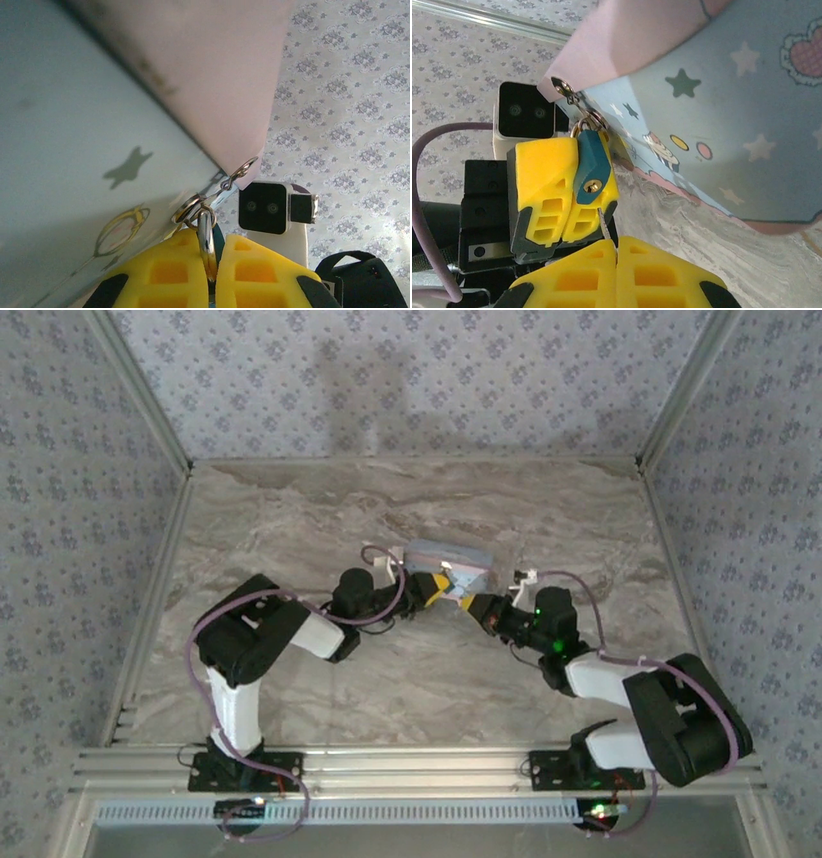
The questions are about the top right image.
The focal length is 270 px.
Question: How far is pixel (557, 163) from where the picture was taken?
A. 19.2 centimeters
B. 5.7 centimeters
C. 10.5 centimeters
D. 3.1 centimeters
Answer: C

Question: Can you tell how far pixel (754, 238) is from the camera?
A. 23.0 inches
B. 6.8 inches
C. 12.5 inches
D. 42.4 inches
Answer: B

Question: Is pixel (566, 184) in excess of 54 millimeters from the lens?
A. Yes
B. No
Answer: A

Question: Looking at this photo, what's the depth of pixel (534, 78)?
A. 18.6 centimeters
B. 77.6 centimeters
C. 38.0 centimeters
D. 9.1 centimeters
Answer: B

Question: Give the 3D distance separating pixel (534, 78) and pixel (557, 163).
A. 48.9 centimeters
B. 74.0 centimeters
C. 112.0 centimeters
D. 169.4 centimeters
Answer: B

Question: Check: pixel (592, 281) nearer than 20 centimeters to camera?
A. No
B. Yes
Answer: B

